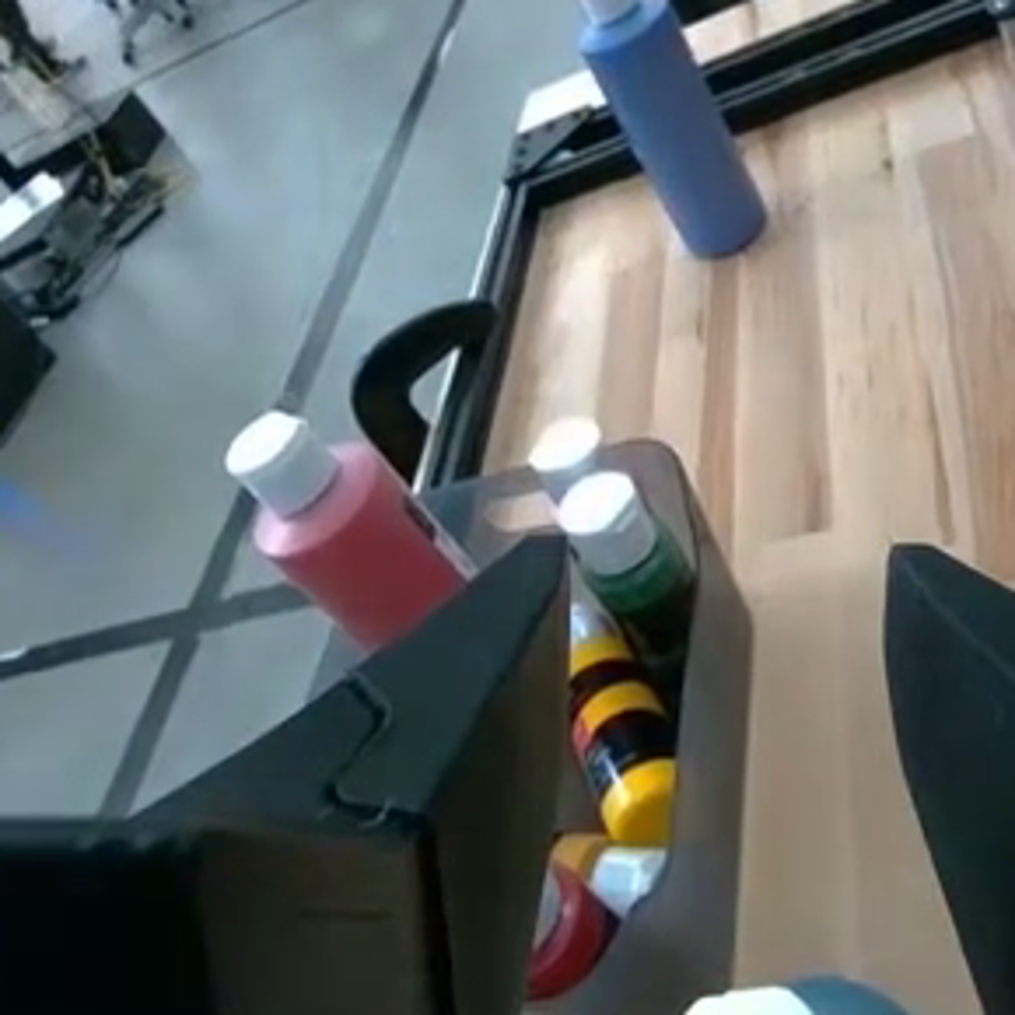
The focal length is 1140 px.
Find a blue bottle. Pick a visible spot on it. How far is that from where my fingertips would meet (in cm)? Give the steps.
Where the fingertips would meet: at (735, 614), depth ≈ 11.0 cm
Blue bottle: at (635, 50), depth ≈ 54.9 cm
Forward = object depth - fingertip depth = 54.9 - 11.0 = 43.9 cm
Right of the fingertips ≈ -0.8 cm
Down from the fingertips ≈ -19.6 cm
Straight-line distance = √(forward² + right² + down²) = √(43.9² + (-0.8)² + (-19.6)²) = 48.1 cm
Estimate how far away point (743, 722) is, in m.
0.407
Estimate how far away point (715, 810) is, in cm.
37.4
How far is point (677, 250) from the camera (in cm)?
65.0
